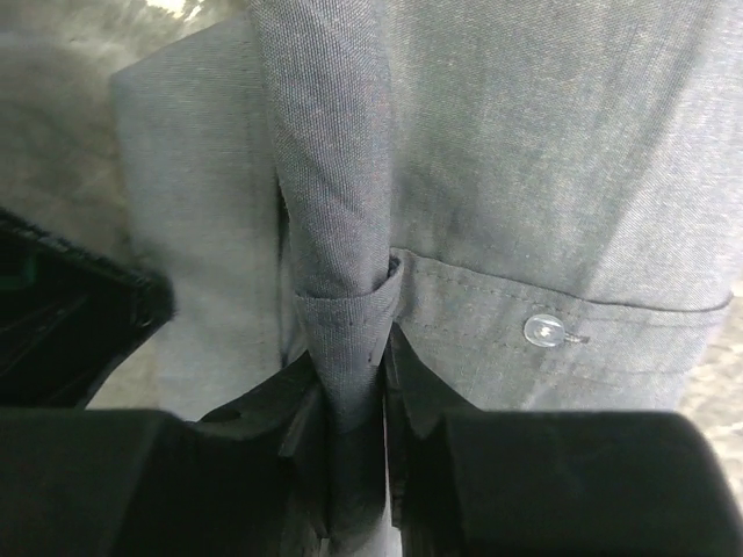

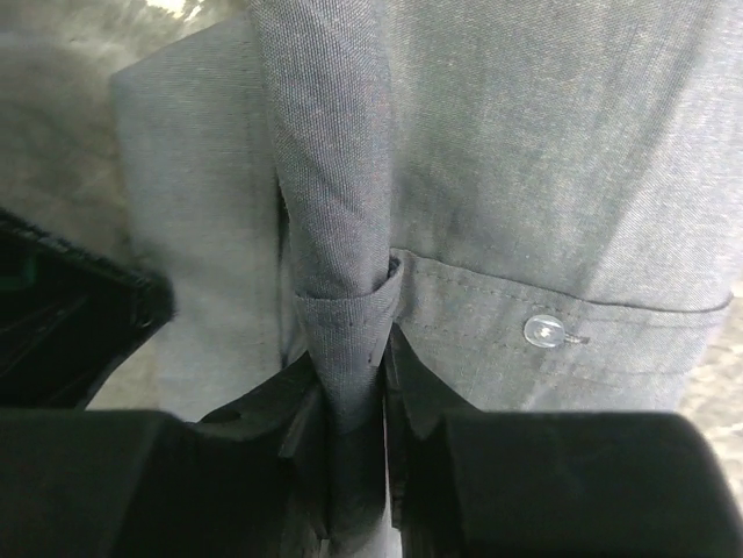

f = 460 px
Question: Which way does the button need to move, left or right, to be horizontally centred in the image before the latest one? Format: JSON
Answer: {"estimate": "left"}

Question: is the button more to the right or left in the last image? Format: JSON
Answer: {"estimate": "right"}

